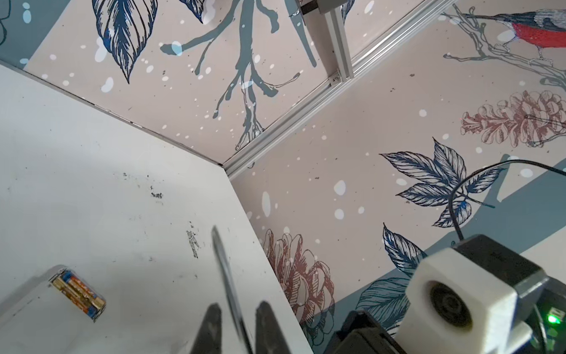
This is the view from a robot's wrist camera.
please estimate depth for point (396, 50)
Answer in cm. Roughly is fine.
The z-distance from the camera to point (396, 50) is 77 cm.
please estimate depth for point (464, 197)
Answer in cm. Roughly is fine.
The z-distance from the camera to point (464, 197) is 67 cm.
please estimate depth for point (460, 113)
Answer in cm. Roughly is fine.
The z-distance from the camera to point (460, 113) is 69 cm.
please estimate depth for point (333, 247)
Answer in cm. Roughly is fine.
The z-distance from the camera to point (333, 247) is 73 cm.
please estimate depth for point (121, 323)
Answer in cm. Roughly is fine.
The z-distance from the camera to point (121, 323) is 27 cm.
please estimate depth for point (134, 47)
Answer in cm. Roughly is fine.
The z-distance from the camera to point (134, 47) is 42 cm.
